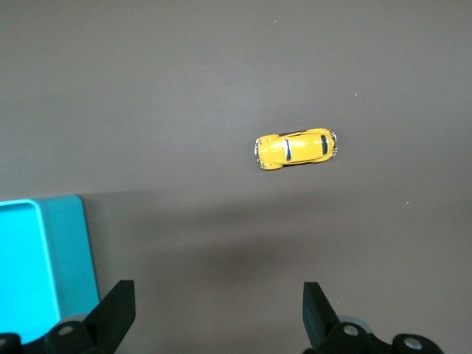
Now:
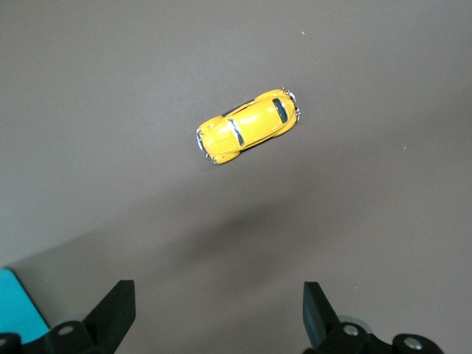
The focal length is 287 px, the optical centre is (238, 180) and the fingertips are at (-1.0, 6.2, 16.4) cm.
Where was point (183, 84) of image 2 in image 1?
[257, 103]
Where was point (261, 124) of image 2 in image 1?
[306, 150]
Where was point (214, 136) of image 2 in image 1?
[269, 148]
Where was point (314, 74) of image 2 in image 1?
[355, 126]
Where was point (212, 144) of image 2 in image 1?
[265, 153]
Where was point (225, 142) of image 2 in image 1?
[275, 155]
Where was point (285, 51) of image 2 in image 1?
[338, 103]
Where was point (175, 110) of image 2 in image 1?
[245, 120]
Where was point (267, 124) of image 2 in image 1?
[310, 152]
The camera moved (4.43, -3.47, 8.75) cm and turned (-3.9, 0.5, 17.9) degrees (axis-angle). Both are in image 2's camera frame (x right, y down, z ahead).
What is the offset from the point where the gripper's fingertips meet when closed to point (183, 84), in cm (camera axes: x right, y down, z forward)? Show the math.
In image 1: (257, 103)
Lens distortion: small
With the camera's turn undone = (257, 103) rotated by (3.9, -0.5, -17.9) degrees = (227, 80)
Parallax in x = 227 - 183 = 44 px
Pixels from centre = 227 - 238 = -11 px
Depth = (focal length * move right - pixels from centre * move ahead) / parallax = (287 * 4.43 - (-11) * 8.75) / 44 = (1271.41 - (-96.25)) / 44 = 1367.66 / 44 = 31.1 cm
Right of the camera = (x - centre x) * depth / focal length = (183 - 238) * 31.1 / 287 = -6.0 cm
Down from the camera = (y - centre y) * depth / focal length = (84 - 180) * 31.1 / 287 = -10.4 cm
From the fingertips = (right, down, depth) - fingertips = (-6.0, -10.4, 31.1) - (-1.0, 6.2, 16.4) = (-5.0, -16.6, 14.7) cm
Between the fingers? no
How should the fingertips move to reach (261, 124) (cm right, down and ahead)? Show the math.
In image 1: (306, 150)
Lens distortion: small
With the camera's turn undone = (306, 150) rotated by (3.9, -0.5, -17.9) degrees = (289, 111)
Parallax in x = 289 - 261 = 28 px
Pixels from centre = 289 - 238 = 51 px
Depth = (focal length * move right - pixels from centre * move ahead) / parallax = (287 * 4.43 - 51 * 8.75) / 28 = (1271.41 - 446.25) / 28 = 825.16 / 28 = 29.5 cm
Right of the camera = (x - centre x) * depth / focal length = (261 - 238) * 29.5 / 287 = 2.4 cm
Down from the camera = (y - centre y) * depth / focal length = (124 - 180) * 29.5 / 287 = -5.8 cm
From the fingertips = (right, down, depth) - fingertips = (2.4, -5.8, 29.5) - (-1.0, 6.2, 16.4) = (3.4, -12.0, 13.1) cm
Between the fingers? no
